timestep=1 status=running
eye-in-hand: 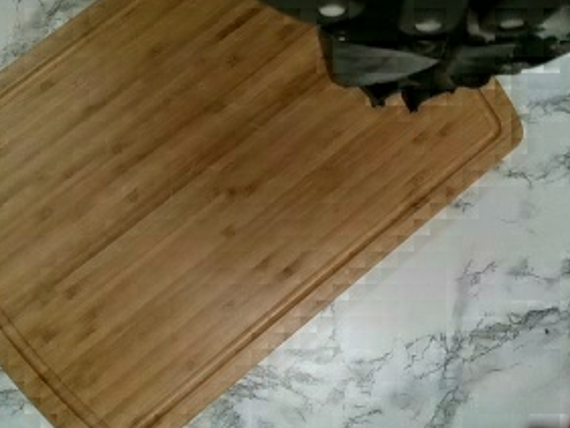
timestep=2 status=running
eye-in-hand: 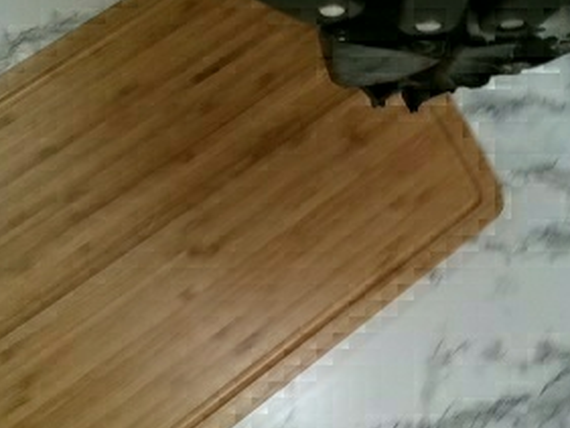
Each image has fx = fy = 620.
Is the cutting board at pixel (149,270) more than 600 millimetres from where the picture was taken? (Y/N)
N
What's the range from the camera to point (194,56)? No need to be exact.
Roughly 465 millimetres
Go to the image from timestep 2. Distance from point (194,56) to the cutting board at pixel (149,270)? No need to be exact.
Roughly 162 millimetres
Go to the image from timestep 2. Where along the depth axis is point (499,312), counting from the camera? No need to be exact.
Roughly 457 millimetres
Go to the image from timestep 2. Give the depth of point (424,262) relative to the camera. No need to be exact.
Roughly 445 millimetres
